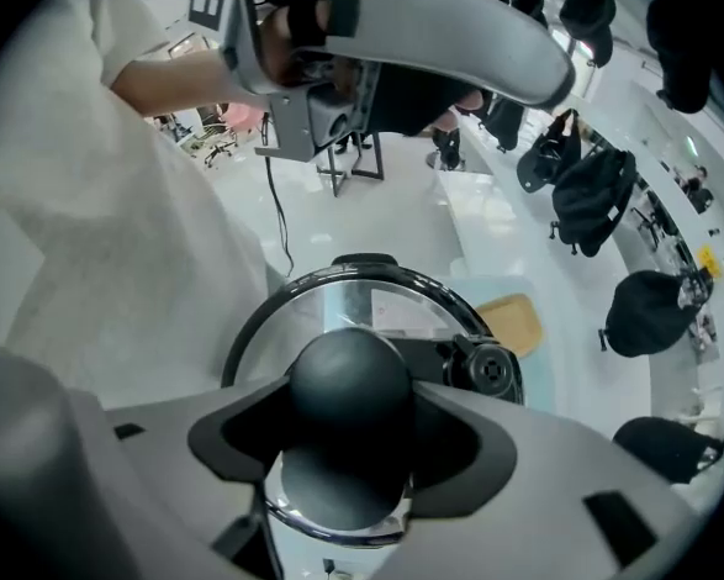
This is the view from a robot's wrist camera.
Input: What depth would a depth sensor at the camera report for the round black knob @ column 348, row 373 in cm? Just the number.
Output: 9.2
Input: How far is pixel column 433, row 182 from me, looking through this camera in cm? Just the number.
Output: 152.9
Input: So how far away from us is pixel column 227, row 153 in this picture in cm? Just the number.
Output: 214.2
Input: What's the depth to pixel column 341, row 175 in cm? Just the number.
Output: 152.4
Input: Check whether the distance from the camera to pixel column 387, row 283 exceeds 6.8 cm. True or false?
Output: true
Input: What depth does the camera see pixel column 349, row 279 at in cm? Just the number.
Output: 16.5
